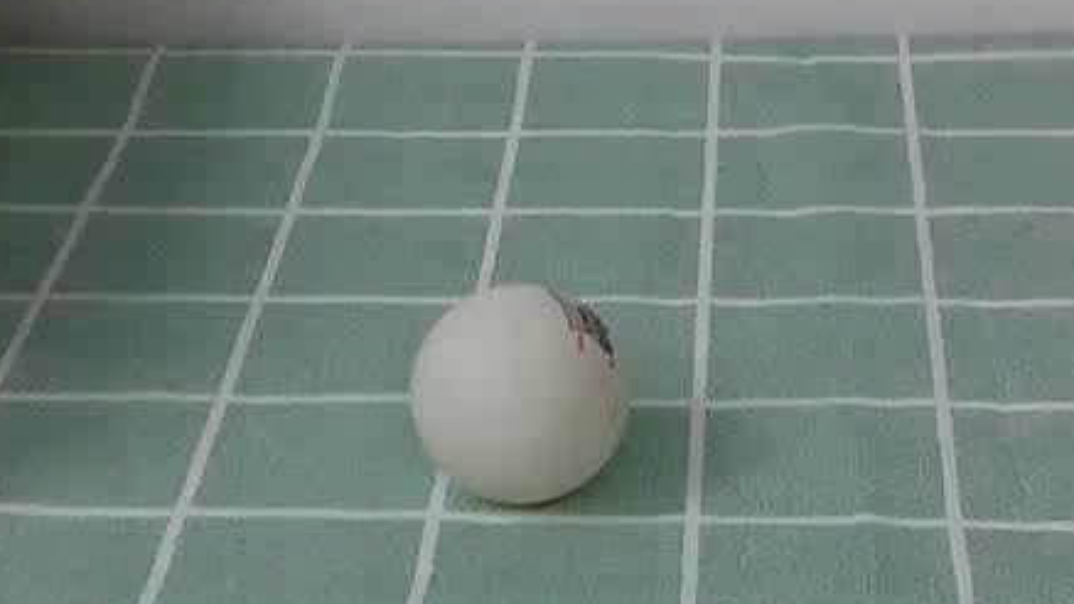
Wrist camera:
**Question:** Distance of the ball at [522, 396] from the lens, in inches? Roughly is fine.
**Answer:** 16 in

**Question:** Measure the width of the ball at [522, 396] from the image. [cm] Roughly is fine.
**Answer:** 4 cm

